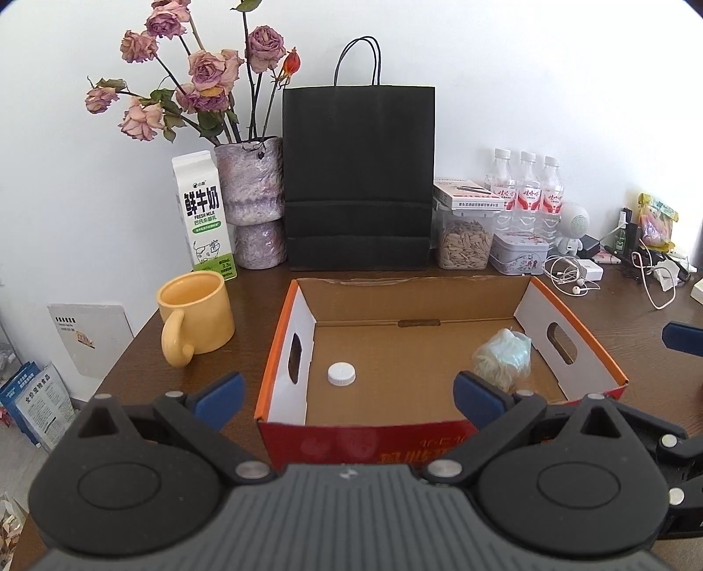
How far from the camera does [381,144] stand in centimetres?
49.6

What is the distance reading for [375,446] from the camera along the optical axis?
223mm

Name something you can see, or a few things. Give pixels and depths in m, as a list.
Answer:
- crumpled pale green-white plastic wrapper (505, 356): 0.294 m
- yellow mug (196, 314): 0.361 m
- milk carton (204, 215): 0.500 m
- white bottle cap (342, 374): 0.347 m
- black paper bag (358, 176): 0.524 m
- open cardboard box (571, 338): 0.311 m

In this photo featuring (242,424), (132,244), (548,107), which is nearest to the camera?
(242,424)

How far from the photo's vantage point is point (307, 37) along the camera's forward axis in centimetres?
48.6

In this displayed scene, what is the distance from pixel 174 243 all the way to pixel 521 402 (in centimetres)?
78.9

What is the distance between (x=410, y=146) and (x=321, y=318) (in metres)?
0.309

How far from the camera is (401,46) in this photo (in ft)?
1.615

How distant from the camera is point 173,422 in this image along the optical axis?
0.073 metres

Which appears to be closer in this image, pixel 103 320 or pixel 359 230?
pixel 359 230

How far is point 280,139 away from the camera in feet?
1.707

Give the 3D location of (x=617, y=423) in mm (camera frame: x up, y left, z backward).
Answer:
(-35, -72, -61)

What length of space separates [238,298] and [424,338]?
30.1 cm

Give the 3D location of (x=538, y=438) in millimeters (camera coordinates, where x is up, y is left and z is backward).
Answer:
(-43, -56, -79)

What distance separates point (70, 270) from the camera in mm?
739

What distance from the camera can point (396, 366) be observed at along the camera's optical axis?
1.211ft

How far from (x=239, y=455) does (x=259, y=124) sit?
2.049ft

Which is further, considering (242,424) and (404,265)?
(404,265)
